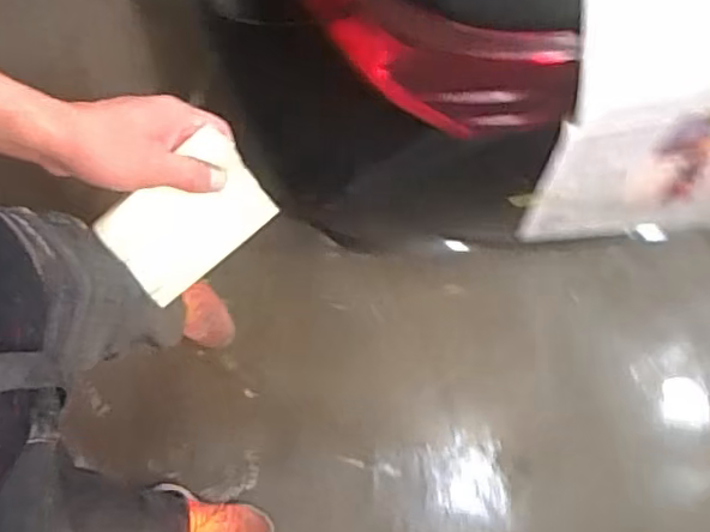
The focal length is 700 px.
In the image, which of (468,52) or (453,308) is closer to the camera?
(468,52)

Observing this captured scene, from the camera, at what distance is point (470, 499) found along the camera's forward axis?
144.0 cm

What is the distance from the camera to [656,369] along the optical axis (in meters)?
1.43

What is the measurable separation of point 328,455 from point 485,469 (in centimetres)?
32.1

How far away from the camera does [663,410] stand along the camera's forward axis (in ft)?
4.63

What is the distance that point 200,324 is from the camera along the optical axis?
4.789 ft

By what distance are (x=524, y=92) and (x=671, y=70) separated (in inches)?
5.09

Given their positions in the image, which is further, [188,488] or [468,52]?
[188,488]

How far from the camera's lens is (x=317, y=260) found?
1518 millimetres

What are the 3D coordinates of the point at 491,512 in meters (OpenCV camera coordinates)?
(0.273, 0.497, 1.434)

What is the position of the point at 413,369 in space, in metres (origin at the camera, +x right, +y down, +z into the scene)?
(0.120, 0.215, 1.464)

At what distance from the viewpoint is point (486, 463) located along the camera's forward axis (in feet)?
4.76

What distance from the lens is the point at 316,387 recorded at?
1.48m

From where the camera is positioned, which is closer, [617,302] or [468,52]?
[468,52]

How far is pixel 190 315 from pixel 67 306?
813 mm

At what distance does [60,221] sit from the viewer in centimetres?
71.6

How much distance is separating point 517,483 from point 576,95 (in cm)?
105.3

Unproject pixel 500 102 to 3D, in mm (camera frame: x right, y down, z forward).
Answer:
(128, -144, 628)

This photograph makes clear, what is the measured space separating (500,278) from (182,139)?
103.7 centimetres

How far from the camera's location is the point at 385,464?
1.46 metres

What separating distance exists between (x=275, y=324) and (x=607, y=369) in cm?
68.2
